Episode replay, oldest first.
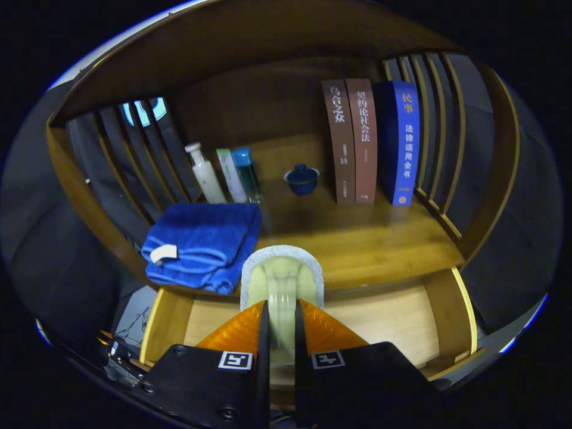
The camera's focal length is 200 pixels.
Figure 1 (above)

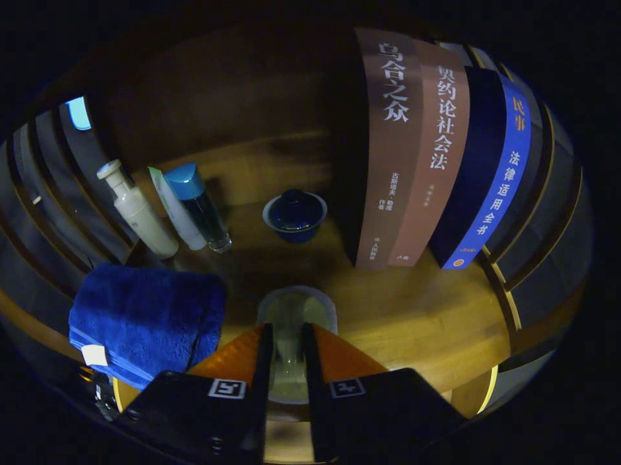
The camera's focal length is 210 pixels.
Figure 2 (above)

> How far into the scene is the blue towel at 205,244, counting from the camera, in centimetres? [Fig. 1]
roughly 25.4 cm
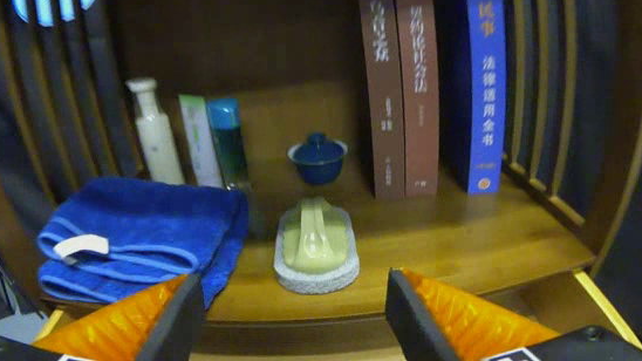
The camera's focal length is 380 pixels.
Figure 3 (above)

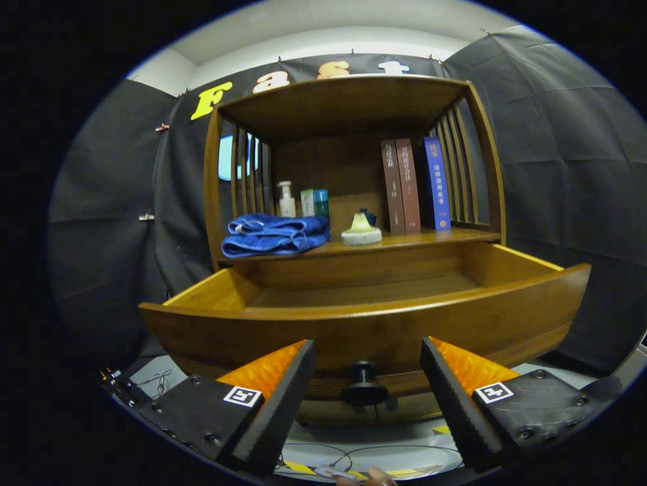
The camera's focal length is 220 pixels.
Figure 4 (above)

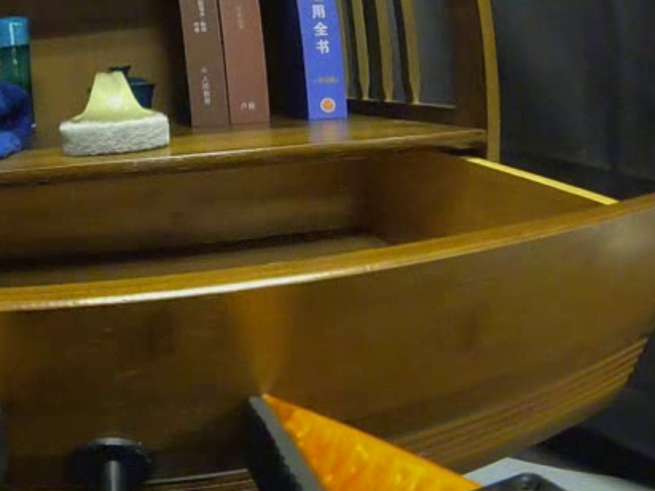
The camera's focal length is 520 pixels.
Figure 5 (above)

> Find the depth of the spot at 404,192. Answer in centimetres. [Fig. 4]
roughly 49.3 cm
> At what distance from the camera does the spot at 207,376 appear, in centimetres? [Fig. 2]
roughly 6.1 cm
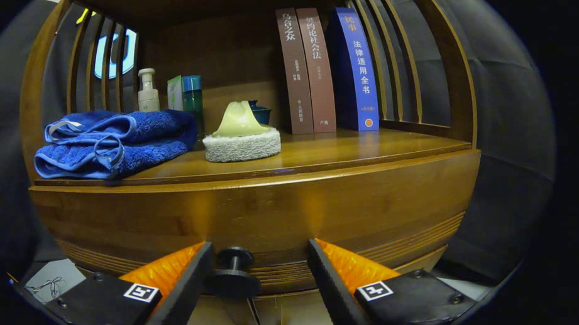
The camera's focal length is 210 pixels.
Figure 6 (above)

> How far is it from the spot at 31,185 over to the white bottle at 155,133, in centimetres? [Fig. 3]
roughly 86.6 cm
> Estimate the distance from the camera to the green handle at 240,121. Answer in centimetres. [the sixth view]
roughly 17.1 cm
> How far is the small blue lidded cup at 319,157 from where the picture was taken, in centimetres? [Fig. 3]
roughly 47.1 cm
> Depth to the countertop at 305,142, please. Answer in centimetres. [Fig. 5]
roughly 31.7 cm
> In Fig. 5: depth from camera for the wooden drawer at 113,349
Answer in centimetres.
roughly 12.8 cm
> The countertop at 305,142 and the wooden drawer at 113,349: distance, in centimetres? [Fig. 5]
roughly 22.1 cm
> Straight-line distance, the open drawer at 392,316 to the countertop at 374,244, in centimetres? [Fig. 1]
roughly 16.4 cm
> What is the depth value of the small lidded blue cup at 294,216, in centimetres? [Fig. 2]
roughly 23.4 cm
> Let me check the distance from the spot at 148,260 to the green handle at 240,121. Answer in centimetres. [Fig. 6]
roughly 16.1 cm
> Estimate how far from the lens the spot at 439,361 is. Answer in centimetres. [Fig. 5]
roughly 17.5 cm
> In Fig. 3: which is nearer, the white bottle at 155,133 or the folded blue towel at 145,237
the folded blue towel
